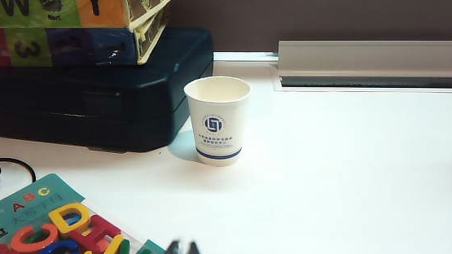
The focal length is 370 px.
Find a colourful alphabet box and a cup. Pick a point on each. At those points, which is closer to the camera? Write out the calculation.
Colourful alphabet box: pixel (38, 246), depth ≈ 26.2 cm
Cup: pixel (212, 90), depth ≈ 43.4 cm
Compare the depths: 26.2 < 43.4
Answer: colourful alphabet box
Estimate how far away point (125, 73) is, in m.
0.440
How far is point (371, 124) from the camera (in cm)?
50.3
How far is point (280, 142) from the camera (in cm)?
46.4
